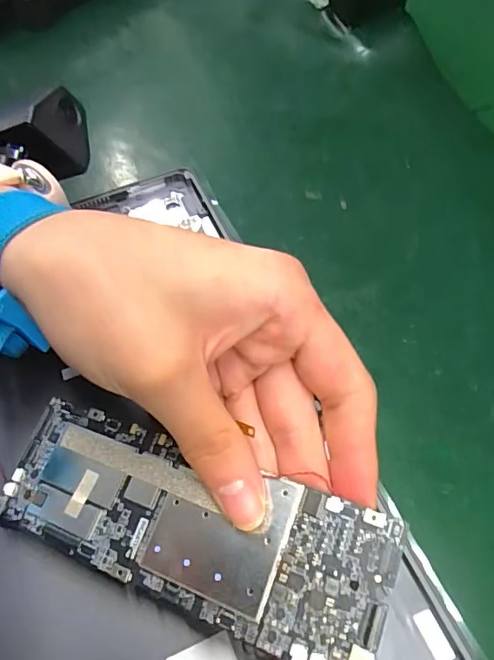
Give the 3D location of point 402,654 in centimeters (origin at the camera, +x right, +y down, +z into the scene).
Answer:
(4.7, 9.9, 14.7)

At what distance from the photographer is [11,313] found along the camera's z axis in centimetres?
14.6

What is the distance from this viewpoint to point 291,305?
0.437ft

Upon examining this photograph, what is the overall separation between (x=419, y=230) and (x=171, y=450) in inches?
7.44

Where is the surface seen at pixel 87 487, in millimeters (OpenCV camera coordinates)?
(-52, 51, 153)

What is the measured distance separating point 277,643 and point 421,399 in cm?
12.9

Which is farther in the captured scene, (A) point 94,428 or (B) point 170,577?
(A) point 94,428

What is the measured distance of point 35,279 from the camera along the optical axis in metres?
0.127

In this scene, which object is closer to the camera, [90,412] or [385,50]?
[90,412]

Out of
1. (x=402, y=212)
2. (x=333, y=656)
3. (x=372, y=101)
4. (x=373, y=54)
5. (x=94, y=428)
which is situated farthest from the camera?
(x=373, y=54)

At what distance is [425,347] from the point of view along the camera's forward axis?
236 mm

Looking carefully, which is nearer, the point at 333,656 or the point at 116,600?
the point at 333,656

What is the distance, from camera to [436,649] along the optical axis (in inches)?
5.86

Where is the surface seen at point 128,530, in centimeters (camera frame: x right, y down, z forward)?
(-3.7, 6.2, 14.6)

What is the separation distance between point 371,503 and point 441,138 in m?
0.244

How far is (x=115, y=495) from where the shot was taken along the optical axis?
151 millimetres

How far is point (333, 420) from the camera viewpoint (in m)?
0.142

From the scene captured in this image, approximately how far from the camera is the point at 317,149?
1.015 ft

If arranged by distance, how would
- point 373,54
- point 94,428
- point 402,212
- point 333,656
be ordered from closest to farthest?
point 333,656
point 94,428
point 402,212
point 373,54

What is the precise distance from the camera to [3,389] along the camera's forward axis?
7.68 inches

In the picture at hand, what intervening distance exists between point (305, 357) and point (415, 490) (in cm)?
10.1

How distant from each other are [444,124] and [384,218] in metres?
0.081

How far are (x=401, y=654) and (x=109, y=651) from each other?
0.095 meters
